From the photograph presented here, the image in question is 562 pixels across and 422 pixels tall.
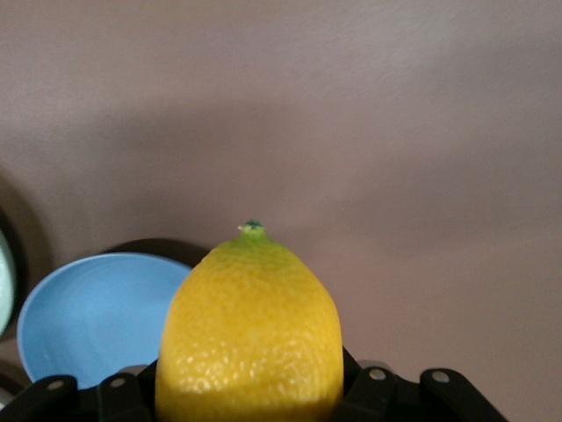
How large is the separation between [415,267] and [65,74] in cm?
31.2

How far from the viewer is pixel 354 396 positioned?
0.094m

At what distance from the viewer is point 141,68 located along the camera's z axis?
23.8cm

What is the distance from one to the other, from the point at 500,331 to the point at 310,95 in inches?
11.17

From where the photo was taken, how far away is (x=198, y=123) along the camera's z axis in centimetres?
25.2

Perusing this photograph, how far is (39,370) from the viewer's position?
29.1 cm

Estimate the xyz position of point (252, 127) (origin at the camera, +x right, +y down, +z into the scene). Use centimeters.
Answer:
(-2.3, -6.4, 25.3)

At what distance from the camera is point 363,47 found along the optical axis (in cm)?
23.7

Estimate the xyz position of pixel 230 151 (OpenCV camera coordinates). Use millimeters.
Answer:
(-40, -46, 259)

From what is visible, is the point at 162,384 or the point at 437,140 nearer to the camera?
the point at 162,384

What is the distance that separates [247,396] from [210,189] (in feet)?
0.654

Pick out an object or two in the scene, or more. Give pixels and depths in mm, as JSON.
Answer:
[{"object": "lemon", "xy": [250, 334], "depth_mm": 91}, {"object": "blue plate", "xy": [92, 309], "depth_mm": 288}]

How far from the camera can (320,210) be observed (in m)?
0.277

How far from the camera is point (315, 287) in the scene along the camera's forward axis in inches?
4.33

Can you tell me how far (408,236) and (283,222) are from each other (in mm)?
107

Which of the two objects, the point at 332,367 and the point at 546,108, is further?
the point at 546,108

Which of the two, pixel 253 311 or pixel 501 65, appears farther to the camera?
pixel 501 65

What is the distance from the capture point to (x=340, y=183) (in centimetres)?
26.9
